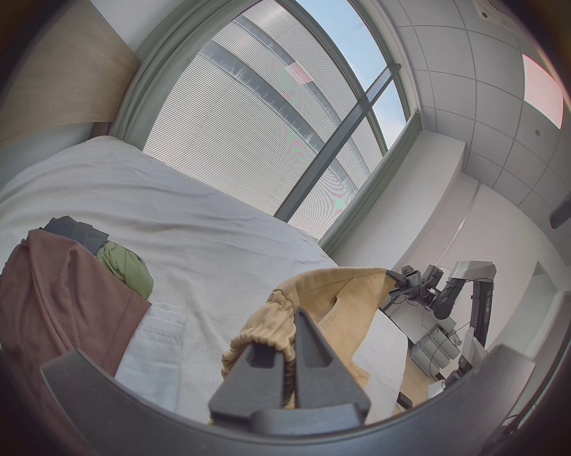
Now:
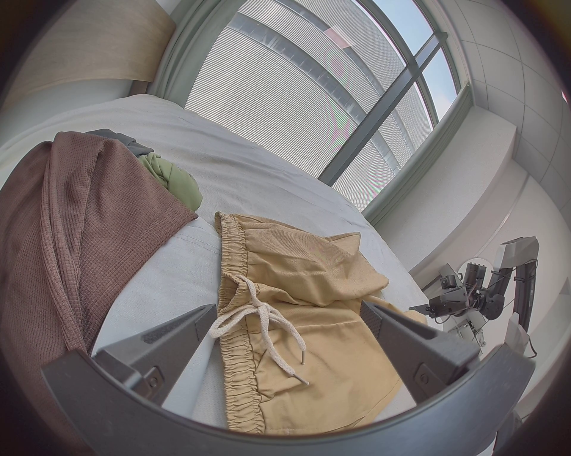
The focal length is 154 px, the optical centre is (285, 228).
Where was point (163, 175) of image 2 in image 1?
[119, 270]
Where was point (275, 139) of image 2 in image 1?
[231, 181]
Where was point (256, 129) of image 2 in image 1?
[213, 172]
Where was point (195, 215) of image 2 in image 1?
[149, 304]
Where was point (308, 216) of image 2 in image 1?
[255, 271]
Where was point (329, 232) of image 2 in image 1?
[276, 283]
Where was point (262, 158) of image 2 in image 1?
[215, 208]
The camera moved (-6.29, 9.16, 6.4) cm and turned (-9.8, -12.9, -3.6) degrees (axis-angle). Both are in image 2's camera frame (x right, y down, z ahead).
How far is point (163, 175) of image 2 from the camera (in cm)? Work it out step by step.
Match in image 1: (119, 270)
Lens distortion: too large to triangulate
Estimated depth ≈ 17.1 cm
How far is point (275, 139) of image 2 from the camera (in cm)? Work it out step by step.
Match in image 1: (231, 181)
Lens distortion: too large to triangulate
Estimated depth ≈ 110.9 cm
